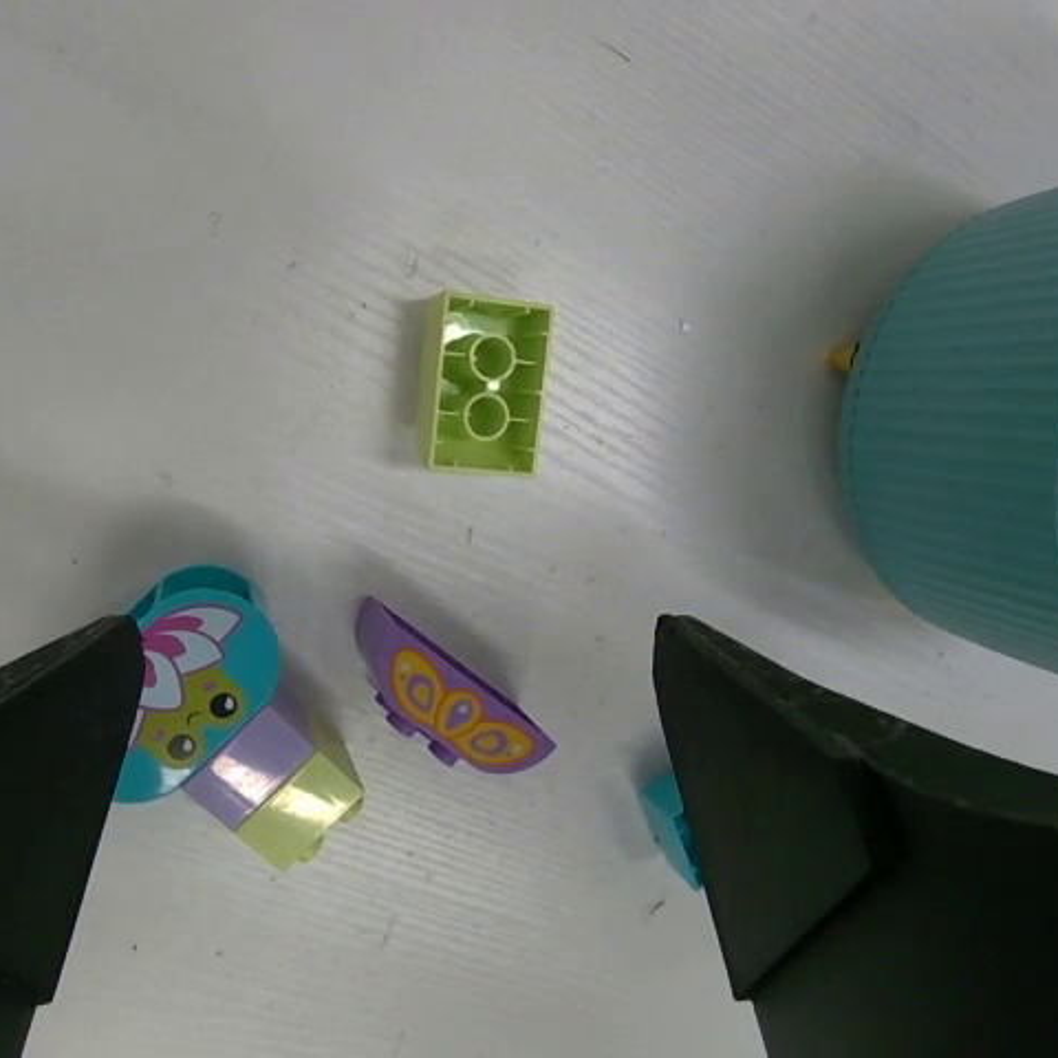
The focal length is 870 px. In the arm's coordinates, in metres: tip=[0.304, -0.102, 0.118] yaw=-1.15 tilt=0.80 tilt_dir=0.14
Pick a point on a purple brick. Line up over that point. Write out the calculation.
Purple brick: pixel (265, 754)
Going straight down, the gripper lands at: (306, 551)
Error right in the image: about -0.016 m
Error up in the image: about -0.050 m
Image right, in the arm's axes = (cos(yaw), sin(yaw)) = (cos(-1.15), sin(-1.15)) = (0.408, -0.913)
Image up, in the arm's axes = (-sin(yaw), cos(yaw)) = (0.913, 0.408)
Move = error right * image right + error up * image up = -0.016 * (0.408, -0.913) + (-0.050) * (0.913, 0.408) = (-0.052, -0.006) m
New position = tip + move = (0.304, -0.102) + (-0.052, -0.006) = (0.252, -0.108) m
Distance to move = sqrt((-0.052)^2 + (-0.006)^2) = 0.052 m
Lined up to begin with (within 0.02 m)? 0.052 >= 0.02, so no
